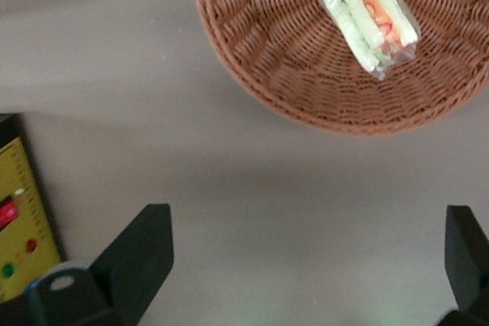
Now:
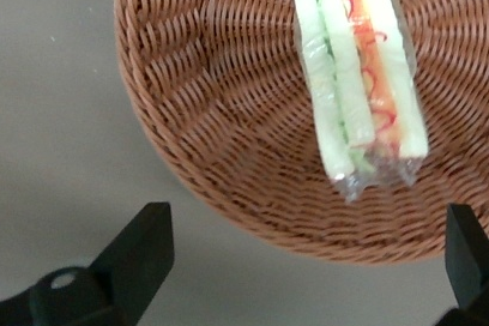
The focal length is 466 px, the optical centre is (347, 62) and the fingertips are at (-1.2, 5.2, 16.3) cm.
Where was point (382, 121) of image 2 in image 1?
[385, 29]
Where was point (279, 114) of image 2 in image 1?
[327, 53]
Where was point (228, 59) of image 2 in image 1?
[280, 29]
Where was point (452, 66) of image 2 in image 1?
out of view
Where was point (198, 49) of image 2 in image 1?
[259, 30]
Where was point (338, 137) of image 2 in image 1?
[363, 47]
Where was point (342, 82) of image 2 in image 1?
[355, 15]
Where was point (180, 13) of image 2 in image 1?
[240, 10]
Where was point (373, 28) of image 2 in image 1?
out of view
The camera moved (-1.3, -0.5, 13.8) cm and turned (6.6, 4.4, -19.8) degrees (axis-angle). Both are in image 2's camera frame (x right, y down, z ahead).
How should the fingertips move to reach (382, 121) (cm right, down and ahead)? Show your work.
Same point in image 1: (385, 29)
Lens distortion: small
Without the rotation = (385, 29) rotated by (-6.6, -4.4, 19.8) degrees = (350, 90)
Parallax in x = 350 - 382 = -32 px
Pixels from centre = 350 - 347 = 3 px
Depth = (focal length × move right - pixels from centre × move ahead) / parallax = (466 × (-1.3) - 3 × 13.8) / (-32) = (-605.8 - 41.4) / (-32) = -647.2 / (-32) = 20.2 cm
Right of the camera = (x - centre x) × depth / focal length = (382 - 347) × 20.2 / 466 = 1.5 cm
Down from the camera = (y - centre y) × depth / focal length = (121 - 62) × 20.2 / 466 = 2.6 cm
From the fingertips = (right, down, depth) - fingertips = (1.5, 2.6, 20.2) - (-1.2, 5.2, 16.3) = (2.7, -2.6, 3.9) cm
Is that point where the fingertips would close? no
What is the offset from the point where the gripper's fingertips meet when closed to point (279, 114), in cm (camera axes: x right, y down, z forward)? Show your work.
Same point in image 1: (327, 53)
Lens distortion: small
Without the rotation = (327, 53) rotated by (-6.6, -4.4, 19.8) degrees = (287, 93)
Parallax in y = 93 - 114 = -21 px
Pixels from centre = 93 - 62 = 31 px
Depth = (focal length × move down - pixels from centre × move ahead) / parallax = (466 × (-0.5) - 31 × 13.8) / (-21) = (-233 - 427.8) / (-21) = -660.8 / (-21) = 31.5 cm
Right of the camera = (x - centre x) × depth / focal length = (279 - 347) × 31.5 / 466 = -4.6 cm
Down from the camera = (y - centre y) × depth / focal length = (114 - 62) × 31.5 / 466 = 3.5 cm
From the fingertips = (right, down, depth) - fingertips = (-4.6, 3.5, 31.5) - (-1.2, 5.2, 16.3) = (-3.4, -1.7, 15.2) cm
Is that point where the fingertips would close? no
